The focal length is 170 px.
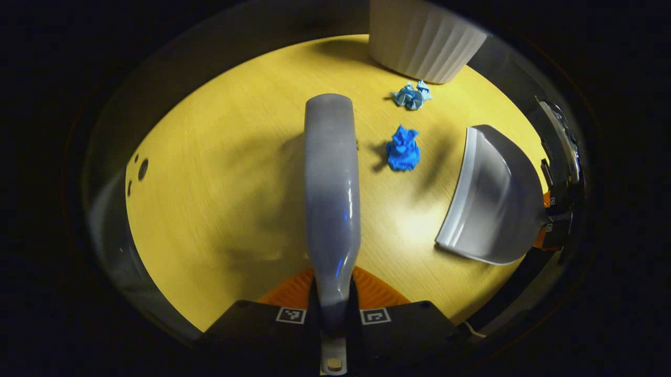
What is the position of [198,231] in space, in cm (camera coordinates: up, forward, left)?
(-5.4, 14.5, 16.0)

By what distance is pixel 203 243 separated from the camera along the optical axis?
14.3 cm

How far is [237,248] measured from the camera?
14.4cm

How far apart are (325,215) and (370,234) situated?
0.261 ft

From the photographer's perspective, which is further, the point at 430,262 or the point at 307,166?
the point at 430,262

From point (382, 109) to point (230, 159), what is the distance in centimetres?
19.6

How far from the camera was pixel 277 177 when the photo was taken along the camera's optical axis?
0.160 m

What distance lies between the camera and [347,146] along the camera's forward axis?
3.89 inches

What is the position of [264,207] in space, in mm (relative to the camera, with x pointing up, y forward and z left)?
(-18, 154, 68)

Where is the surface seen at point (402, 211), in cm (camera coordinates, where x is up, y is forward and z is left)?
(-2.3, 15.8, -6.9)

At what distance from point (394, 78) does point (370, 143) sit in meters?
0.157

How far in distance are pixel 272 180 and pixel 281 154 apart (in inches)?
1.28

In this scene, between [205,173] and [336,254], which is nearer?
[336,254]

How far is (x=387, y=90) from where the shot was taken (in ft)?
0.620

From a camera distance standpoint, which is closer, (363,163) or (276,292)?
(276,292)

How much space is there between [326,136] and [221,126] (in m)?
0.175

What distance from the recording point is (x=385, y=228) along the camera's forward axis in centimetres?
15.3

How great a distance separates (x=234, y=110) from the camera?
17.6 centimetres

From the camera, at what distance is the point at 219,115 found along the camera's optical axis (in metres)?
0.175

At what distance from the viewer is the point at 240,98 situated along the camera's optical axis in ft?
0.592

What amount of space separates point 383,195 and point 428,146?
0.307ft
